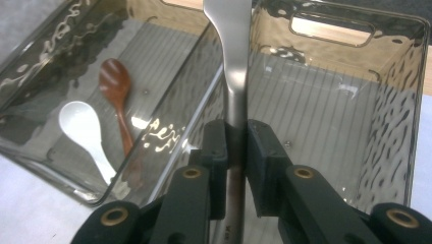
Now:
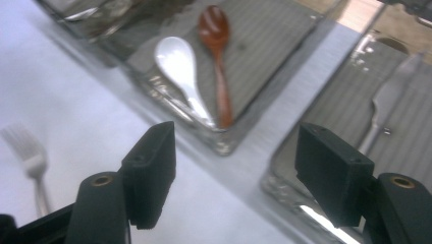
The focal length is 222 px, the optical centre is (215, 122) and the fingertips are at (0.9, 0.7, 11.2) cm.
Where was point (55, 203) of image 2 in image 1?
out of view
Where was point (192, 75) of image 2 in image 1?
[99, 136]
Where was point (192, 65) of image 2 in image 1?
[98, 125]
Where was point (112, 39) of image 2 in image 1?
[17, 117]
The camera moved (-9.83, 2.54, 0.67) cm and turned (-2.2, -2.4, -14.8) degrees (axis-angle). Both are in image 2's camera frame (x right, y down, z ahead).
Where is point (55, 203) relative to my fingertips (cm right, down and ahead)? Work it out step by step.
In image 1: out of view, so can't triangulate
Depth ≈ 22.4 cm
Right of the camera ≈ -16.3 cm
Down from the camera ≈ 8.3 cm
From the fingertips = (right, down, depth) − fingertips = (-16.3, 8.3, 22.4) − (0.9, 0.7, 11.2) = (-17.2, 7.6, 11.2) cm
Between the fingers? no
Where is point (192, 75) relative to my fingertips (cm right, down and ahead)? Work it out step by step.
In image 1: (99, 136)
Lens distortion: small
With the camera's turn undone = (99, 136) rotated by (2.2, 2.4, 14.8) degrees = (112, 99)
Parallax in x = 112 − 192 = -80 px
Pixels from centre = 112 − 215 = -103 px
Depth = (focal length × move right − pixels from centre × move ahead) ÷ parallax = (222 × (-9.83) − (-103) × 0.67) ÷ (-80) = (-2182.26 − (-69.01)) ÷ (-80) = -2113.25 ÷ (-80) = 26.4 cm
Right of the camera = (x − centre x) × depth ÷ focal length = (192 − 215) × 26.4 ÷ 222 = -2.7 cm
Down from the camera = (y − centre y) × depth ÷ focal length = (75 − 122) × 26.4 ÷ 222 = -5.6 cm
From the fingertips = (right, down, depth) − fingertips = (-2.7, -5.6, 26.4) − (0.9, 0.7, 11.2) = (-3.6, -6.3, 15.2) cm
Between the fingers? no
